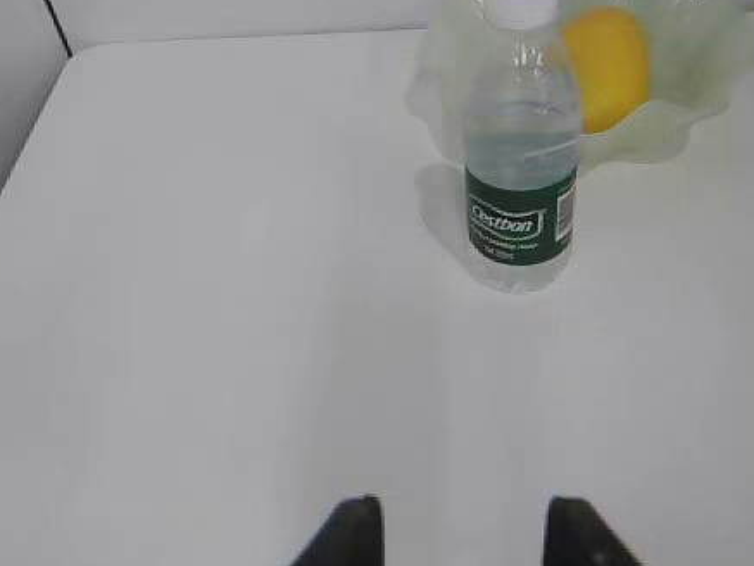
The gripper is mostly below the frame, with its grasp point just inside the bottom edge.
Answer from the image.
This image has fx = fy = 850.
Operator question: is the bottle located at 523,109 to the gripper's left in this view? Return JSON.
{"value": false}
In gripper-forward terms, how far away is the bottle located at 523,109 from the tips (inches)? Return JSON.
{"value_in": 12.0}
